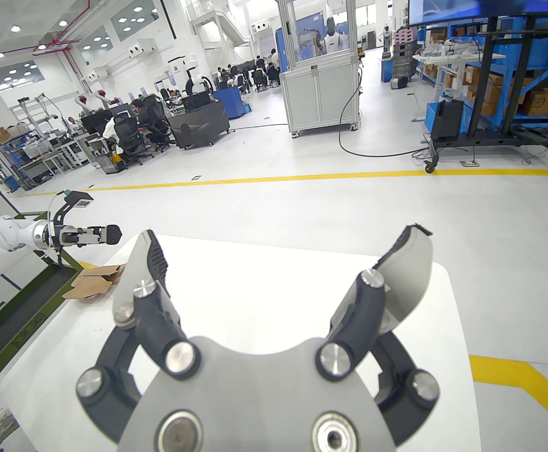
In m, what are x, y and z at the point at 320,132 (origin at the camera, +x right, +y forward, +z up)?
(0.746, 3.019, 1.197)

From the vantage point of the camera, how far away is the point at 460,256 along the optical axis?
1.038 m

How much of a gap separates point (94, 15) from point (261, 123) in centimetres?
500.7

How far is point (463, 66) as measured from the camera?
163.0 cm

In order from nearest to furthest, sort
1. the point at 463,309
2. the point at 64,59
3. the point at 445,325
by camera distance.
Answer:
the point at 445,325 < the point at 463,309 < the point at 64,59

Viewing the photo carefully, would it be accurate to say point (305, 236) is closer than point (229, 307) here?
No

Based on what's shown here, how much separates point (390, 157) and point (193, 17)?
20.393 feet

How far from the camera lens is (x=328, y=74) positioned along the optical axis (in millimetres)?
2454

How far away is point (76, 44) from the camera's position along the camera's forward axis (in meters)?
4.310

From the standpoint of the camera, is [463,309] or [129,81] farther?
[129,81]

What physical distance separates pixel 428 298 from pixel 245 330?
0.375m

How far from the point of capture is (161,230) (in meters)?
1.884

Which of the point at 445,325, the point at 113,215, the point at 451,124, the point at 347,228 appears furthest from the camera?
the point at 113,215

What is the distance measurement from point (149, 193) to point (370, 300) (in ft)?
9.706

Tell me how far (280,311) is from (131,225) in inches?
84.77

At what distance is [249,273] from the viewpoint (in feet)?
1.784

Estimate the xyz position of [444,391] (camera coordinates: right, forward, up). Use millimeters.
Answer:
(265, 270, -270)

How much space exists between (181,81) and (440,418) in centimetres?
459.8

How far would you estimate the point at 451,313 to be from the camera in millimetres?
347

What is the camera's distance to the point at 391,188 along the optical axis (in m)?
1.633

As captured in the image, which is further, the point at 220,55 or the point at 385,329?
the point at 220,55

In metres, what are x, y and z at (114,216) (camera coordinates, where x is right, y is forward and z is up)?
(-1.750, 2.246, -0.043)

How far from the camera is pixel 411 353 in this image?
32.1 centimetres
